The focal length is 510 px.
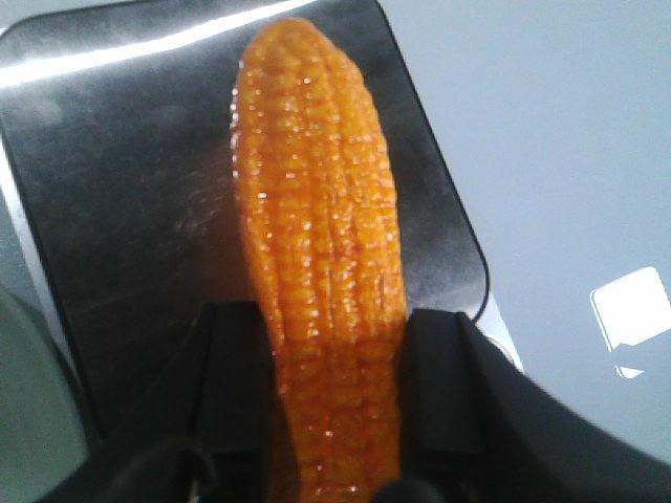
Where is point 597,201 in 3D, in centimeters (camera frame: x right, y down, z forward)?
(13.6, -1.4, 27.1)

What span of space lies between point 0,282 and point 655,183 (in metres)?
0.309

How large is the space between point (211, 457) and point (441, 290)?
0.415ft

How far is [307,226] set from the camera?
108 millimetres

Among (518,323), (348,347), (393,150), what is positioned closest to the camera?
(348,347)

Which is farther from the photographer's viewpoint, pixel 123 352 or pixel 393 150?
pixel 393 150

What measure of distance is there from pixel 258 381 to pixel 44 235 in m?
0.097

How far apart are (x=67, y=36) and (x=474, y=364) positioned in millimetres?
156

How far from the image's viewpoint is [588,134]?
0.917 feet

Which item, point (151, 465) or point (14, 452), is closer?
point (151, 465)

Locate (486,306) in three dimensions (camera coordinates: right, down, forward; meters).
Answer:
(0.063, 0.033, 0.214)

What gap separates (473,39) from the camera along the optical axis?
267 mm

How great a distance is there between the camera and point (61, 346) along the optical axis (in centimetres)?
15.1

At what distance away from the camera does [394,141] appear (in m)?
0.194

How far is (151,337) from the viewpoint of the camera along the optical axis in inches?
6.00

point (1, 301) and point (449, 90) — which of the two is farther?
point (449, 90)

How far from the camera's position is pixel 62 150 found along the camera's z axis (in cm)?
15.6

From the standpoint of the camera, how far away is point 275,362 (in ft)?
0.339

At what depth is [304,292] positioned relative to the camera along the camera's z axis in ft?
0.347

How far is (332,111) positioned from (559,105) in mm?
205

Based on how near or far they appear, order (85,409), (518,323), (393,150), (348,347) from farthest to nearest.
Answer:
(518,323) > (393,150) > (85,409) > (348,347)

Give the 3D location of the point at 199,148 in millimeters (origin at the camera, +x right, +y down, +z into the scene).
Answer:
(-45, -26, 169)

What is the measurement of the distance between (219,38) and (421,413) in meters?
0.146
